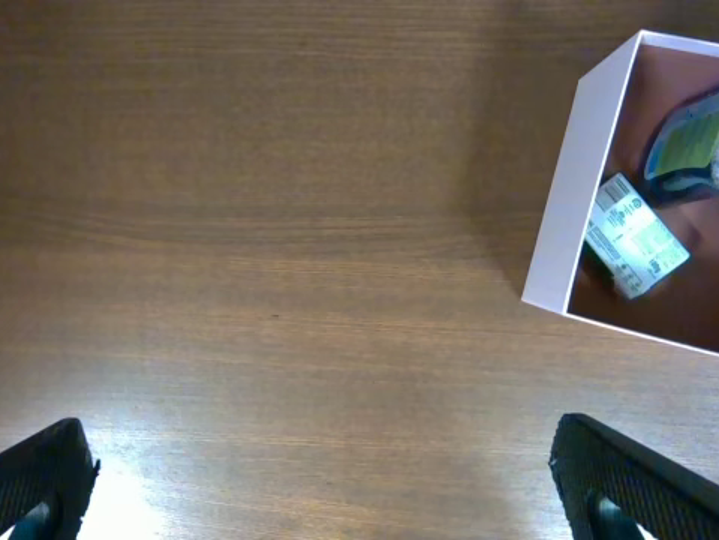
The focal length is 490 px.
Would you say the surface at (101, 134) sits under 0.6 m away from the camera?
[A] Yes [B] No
A
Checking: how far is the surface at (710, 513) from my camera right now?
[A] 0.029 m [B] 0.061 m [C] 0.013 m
B
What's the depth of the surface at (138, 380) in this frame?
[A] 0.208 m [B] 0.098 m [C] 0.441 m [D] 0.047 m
C
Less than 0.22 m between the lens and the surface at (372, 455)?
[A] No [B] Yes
A
